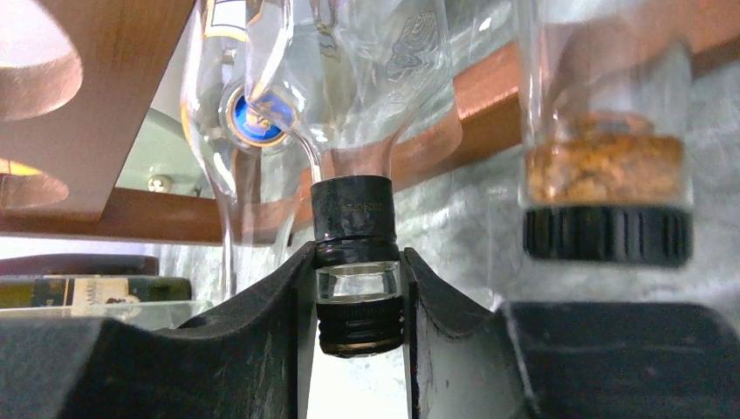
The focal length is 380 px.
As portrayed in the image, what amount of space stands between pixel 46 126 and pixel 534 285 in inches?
5.94

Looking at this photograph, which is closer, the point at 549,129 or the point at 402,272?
the point at 549,129

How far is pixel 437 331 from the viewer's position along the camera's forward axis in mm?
66

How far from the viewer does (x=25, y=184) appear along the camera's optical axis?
0.17 m

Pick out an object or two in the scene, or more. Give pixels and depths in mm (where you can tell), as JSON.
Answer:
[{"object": "wooden rail", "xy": [96, 219], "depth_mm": 184}, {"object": "clear wine bottle", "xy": [353, 210]}]

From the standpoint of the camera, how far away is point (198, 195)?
1.502 ft

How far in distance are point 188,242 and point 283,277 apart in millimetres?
156

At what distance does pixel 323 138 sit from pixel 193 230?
147 millimetres

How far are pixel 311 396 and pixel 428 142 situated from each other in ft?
0.59

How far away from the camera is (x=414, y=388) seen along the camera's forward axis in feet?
0.30

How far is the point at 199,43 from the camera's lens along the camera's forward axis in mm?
173

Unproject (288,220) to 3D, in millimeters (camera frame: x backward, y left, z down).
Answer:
(-201, 47, 7)

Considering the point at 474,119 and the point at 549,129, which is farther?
the point at 474,119

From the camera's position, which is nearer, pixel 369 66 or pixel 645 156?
pixel 645 156

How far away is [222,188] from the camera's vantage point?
7.39 inches

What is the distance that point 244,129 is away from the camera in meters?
0.18

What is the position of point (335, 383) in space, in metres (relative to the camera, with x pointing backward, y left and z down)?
(-0.214, 0.023, 0.100)

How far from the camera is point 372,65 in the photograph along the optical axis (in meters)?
0.12
